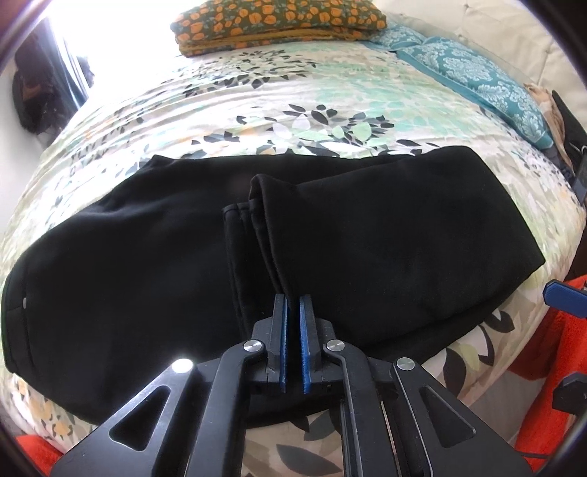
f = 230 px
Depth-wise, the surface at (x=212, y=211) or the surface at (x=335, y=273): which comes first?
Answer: the surface at (x=335, y=273)
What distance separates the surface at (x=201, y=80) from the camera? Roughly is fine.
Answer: 437 mm
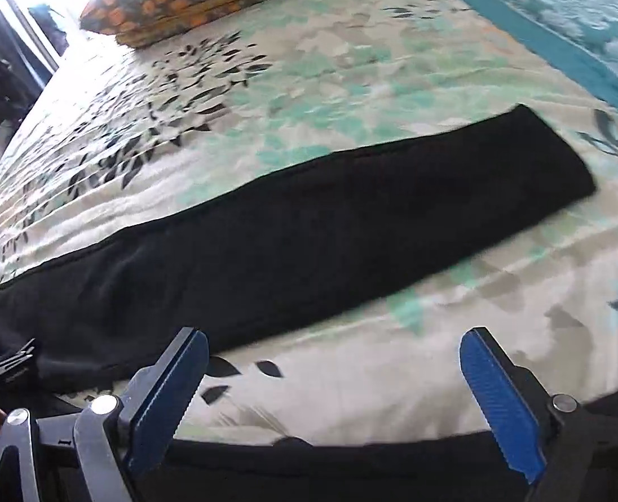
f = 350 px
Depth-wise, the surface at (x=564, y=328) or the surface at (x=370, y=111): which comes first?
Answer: the surface at (x=564, y=328)
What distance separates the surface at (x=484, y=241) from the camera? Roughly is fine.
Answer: 237 mm
